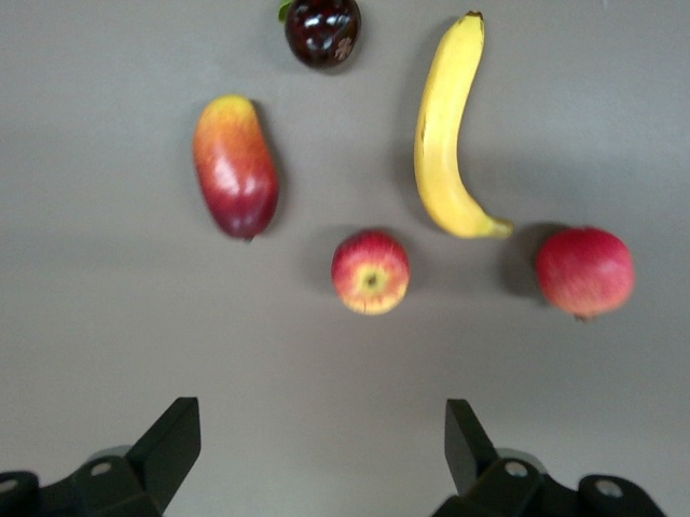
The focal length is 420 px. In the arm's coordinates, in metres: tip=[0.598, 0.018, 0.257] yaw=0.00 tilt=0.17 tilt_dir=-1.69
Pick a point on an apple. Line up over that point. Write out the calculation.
Apple: pixel (370, 271)
Going straight down, the gripper lands at: (340, 277)
Error right in the image ~ 0.025 m
Error up in the image ~ 0.004 m
Image right, in the arm's axes = (cos(yaw), sin(yaw)) = (cos(0.00), sin(0.00)) = (1.000, 0.000)
Image up, in the arm's axes = (-sin(yaw), cos(yaw)) = (0.000, 1.000)
Move = error right * image right + error up * image up = 0.025 * (1.000, 0.000) + 0.004 * (0.000, 1.000) = (0.025, 0.004) m
New position = tip + move = (0.598, 0.018) + (0.025, 0.004) = (0.623, 0.022) m
Distance to move = sqrt(0.025**2 + 0.004**2) = 0.025 m
Lined up already (within 0.02 m)? 0.025 >= 0.02, so no
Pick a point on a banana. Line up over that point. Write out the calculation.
Banana: pixel (446, 135)
Going straight down, the gripper lands at: (340, 277)
Error right in the image ~ 0.089 m
Error up in the image ~ 0.115 m
Image right, in the arm's axes = (cos(yaw), sin(yaw)) = (cos(0.00), sin(0.00)) = (1.000, 0.000)
Image up, in the arm's axes = (-sin(yaw), cos(yaw)) = (0.000, 1.000)
Move = error right * image right + error up * image up = 0.089 * (1.000, 0.000) + 0.115 * (0.000, 1.000) = (0.089, 0.115) m
New position = tip + move = (0.598, 0.018) + (0.089, 0.115) = (0.687, 0.133) m
Distance to move = sqrt(0.089**2 + 0.115**2) = 0.145 m
Lined up already (within 0.02 m)? 0.145 >= 0.02, so no
